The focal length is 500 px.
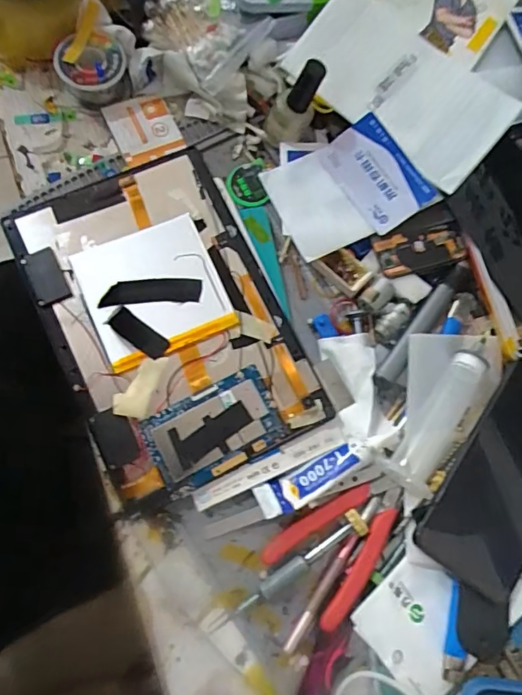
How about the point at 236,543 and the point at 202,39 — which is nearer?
the point at 236,543

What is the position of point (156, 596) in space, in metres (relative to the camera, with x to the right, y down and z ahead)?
(-0.071, 0.169, 0.339)

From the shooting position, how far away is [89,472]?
0.55 meters

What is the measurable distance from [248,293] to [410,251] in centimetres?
13.2

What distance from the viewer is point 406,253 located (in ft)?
1.29

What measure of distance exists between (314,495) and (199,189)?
0.24 m

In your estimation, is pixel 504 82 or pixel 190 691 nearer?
pixel 190 691

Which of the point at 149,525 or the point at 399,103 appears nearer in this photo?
the point at 149,525

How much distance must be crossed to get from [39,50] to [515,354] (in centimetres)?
45.2

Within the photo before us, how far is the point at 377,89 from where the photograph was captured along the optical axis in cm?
39.3

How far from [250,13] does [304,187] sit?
0.478 ft

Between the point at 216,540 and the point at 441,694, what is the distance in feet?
0.57

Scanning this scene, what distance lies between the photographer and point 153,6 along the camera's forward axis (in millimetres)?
419

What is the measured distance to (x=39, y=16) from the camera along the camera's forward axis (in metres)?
0.40

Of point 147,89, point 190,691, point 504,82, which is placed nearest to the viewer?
point 190,691

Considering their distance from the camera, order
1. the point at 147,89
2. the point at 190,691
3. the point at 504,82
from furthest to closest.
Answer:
1. the point at 147,89
2. the point at 504,82
3. the point at 190,691

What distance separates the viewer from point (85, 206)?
386 mm

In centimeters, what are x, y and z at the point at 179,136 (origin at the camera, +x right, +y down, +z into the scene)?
(-6.7, -17.4, 41.1)

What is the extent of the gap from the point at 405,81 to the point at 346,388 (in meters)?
0.25

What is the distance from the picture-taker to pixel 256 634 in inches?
13.12

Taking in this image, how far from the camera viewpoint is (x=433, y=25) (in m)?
0.40

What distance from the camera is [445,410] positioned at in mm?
360

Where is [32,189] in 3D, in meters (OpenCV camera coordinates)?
(-0.181, -0.125, 0.396)
